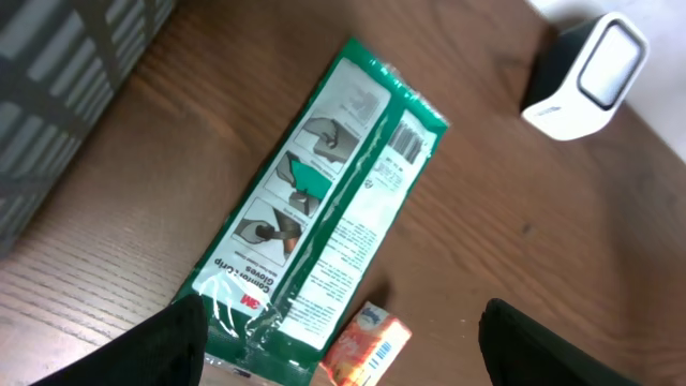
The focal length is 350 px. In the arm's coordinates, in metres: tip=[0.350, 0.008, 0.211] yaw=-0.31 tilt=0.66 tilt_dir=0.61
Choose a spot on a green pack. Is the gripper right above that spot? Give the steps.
Green pack: at (323, 226)
Where the gripper would land: (234, 246)
Offset right in the image ≈ 0.076 m
Offset up in the image ≈ 0.016 m
Image right, in the arm's axes = (cos(yaw), sin(yaw)) = (cos(-0.31), sin(-0.31)) = (0.952, -0.305)
Image up, in the arm's axes = (-sin(yaw), cos(yaw)) = (0.305, 0.952)
Move = offset right × image right + offset up × image up = 0.076 × (0.952, -0.305) + 0.016 × (0.305, 0.952) = (0.077, -0.008) m
Target = tip + move = (0.350, 0.008) + (0.077, -0.008) = (0.427, 0.000) m
Length of the move = √(0.077² + (-0.008)²) = 0.077 m
Lined up (within 0.02 m)? 0.077 ≥ 0.02, so no
